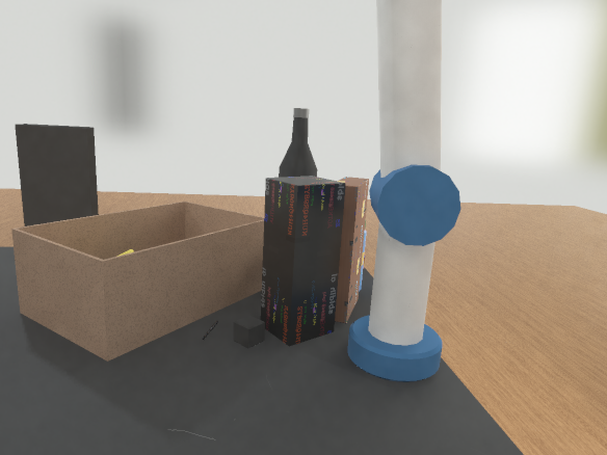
In this image, the depth of point [394, 154] is roughly 46.4 cm.
The estimated depth of the box near [300, 257] from the camera is 53.6 cm.
Along the camera's viewing axis, point [438, 327] is 209.7 cm out.
Along the optical axis, point [520, 309] is offset behind point [255, 266] by 167.2 cm.
The estimated depth of point [12, 385] from the camera is 44.6 cm.
Seen from the camera, point [234, 244] lies at a depth of 65.3 cm.
From the viewpoint of this photo, point [440, 302] is 239.6 cm away.
